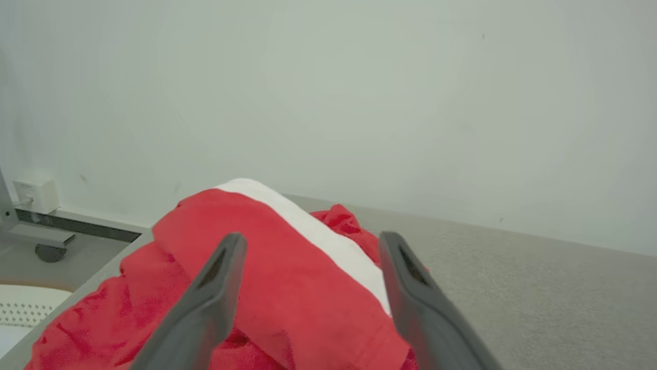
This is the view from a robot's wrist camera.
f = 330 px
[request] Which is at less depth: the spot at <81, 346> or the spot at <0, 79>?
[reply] The spot at <81, 346>.
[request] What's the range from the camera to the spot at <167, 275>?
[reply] About 0.185 meters.
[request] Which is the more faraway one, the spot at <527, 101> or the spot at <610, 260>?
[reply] The spot at <527, 101>.
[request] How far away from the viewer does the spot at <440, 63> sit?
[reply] About 0.607 meters.
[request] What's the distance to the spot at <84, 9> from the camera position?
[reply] About 0.627 meters.
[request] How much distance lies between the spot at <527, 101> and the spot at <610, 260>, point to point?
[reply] About 0.337 meters.
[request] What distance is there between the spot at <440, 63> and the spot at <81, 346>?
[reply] About 0.627 meters.
